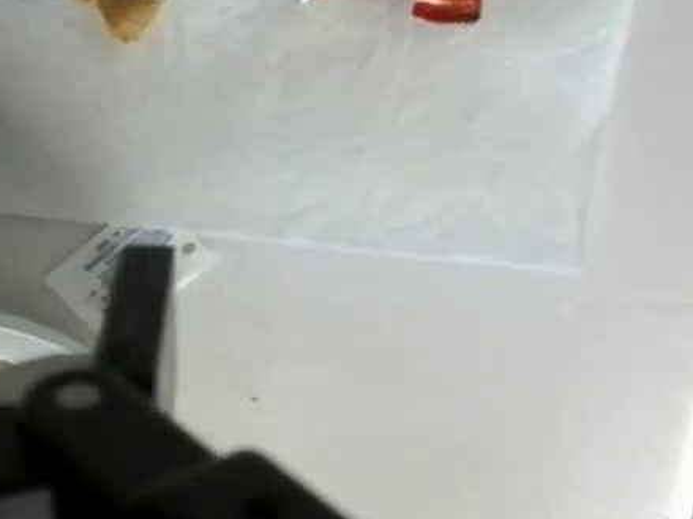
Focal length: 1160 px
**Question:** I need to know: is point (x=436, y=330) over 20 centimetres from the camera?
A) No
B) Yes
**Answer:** B

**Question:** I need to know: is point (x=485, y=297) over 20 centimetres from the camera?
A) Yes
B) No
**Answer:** A

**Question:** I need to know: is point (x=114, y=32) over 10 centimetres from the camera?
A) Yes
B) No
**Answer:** A

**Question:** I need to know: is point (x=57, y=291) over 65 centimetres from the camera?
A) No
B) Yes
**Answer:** A

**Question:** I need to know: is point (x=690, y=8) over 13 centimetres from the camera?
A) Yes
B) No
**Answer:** A

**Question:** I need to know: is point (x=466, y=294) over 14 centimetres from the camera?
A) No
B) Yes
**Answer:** B

